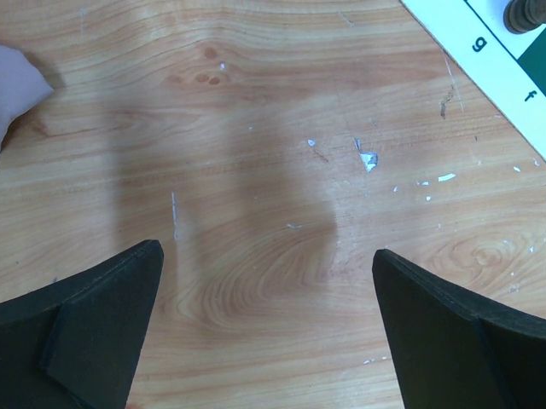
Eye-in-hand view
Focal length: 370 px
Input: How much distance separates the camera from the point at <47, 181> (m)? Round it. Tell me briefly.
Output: I'd say 0.16 m.
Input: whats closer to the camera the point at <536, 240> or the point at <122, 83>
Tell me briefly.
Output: It's the point at <122, 83>.
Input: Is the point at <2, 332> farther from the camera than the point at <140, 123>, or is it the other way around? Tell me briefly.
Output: The point at <140, 123> is the more distant one.
